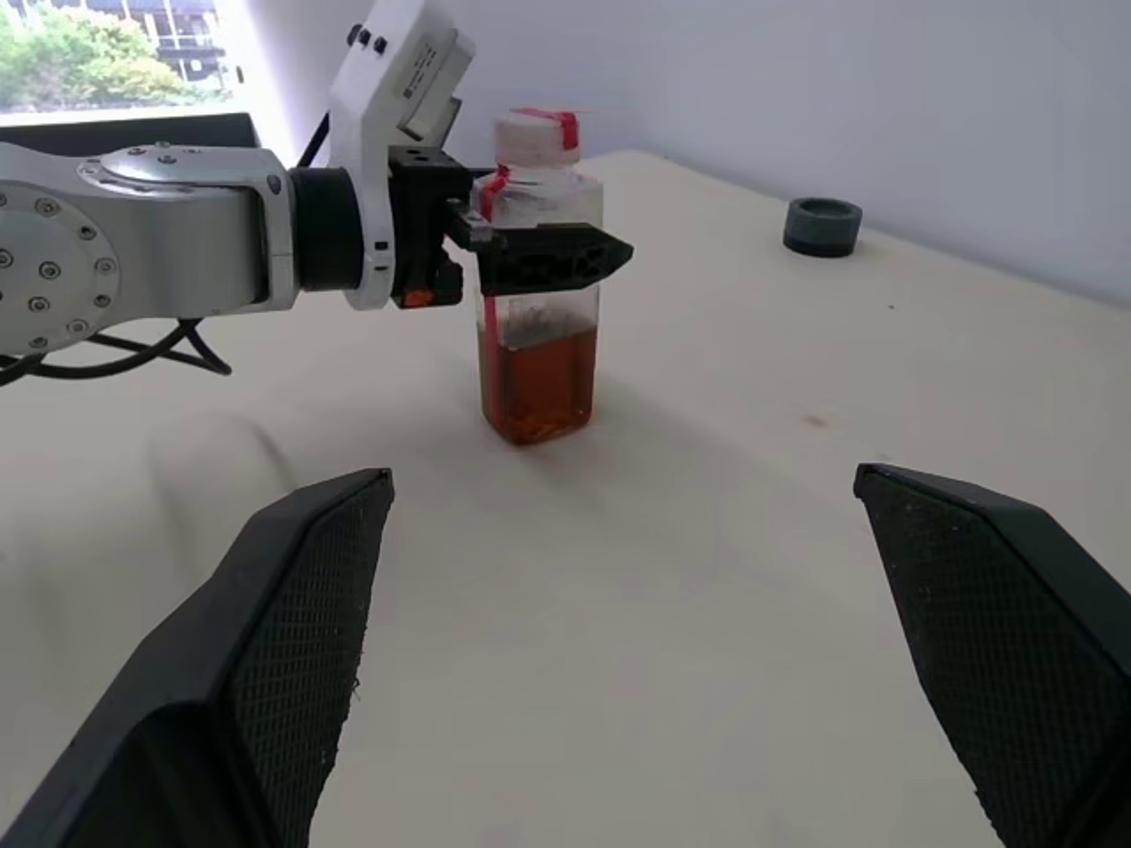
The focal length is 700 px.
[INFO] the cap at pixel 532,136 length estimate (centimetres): 3.6
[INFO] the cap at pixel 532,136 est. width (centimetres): 2.4
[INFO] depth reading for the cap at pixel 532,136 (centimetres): 29.6
